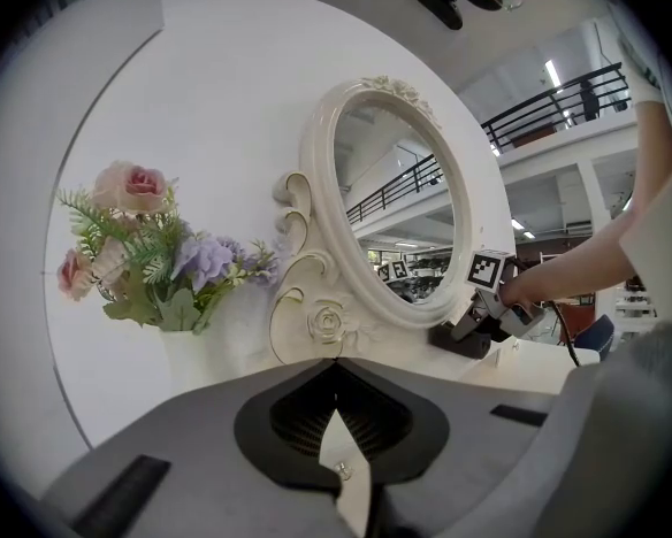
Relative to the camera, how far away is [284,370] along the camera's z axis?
88 millimetres

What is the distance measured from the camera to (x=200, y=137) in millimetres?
219

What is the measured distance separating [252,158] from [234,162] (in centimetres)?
3.4

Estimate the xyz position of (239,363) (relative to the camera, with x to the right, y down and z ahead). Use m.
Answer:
(-0.147, 0.146, 0.227)

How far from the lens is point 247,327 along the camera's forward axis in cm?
25.0

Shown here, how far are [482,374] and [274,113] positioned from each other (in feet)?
2.526

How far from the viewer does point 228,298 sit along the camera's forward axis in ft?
0.757

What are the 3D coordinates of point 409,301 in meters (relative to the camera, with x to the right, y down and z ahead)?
(0.164, 0.074, 0.369)

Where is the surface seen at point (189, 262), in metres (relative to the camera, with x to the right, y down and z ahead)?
(-0.125, -0.005, 0.122)

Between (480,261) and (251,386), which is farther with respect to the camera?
(480,261)

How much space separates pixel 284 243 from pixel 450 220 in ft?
1.798

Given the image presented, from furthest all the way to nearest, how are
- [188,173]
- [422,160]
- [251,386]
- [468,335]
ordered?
[422,160], [468,335], [188,173], [251,386]

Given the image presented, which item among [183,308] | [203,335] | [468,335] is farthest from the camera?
[468,335]

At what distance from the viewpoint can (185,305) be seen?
127mm

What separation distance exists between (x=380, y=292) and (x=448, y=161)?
0.532 meters

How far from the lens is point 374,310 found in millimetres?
296

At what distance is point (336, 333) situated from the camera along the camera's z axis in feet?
0.810

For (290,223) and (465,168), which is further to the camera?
(465,168)

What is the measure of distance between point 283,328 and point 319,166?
0.845 feet

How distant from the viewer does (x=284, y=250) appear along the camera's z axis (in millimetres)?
166

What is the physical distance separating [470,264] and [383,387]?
31.1 cm

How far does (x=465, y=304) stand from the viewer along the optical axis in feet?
1.426
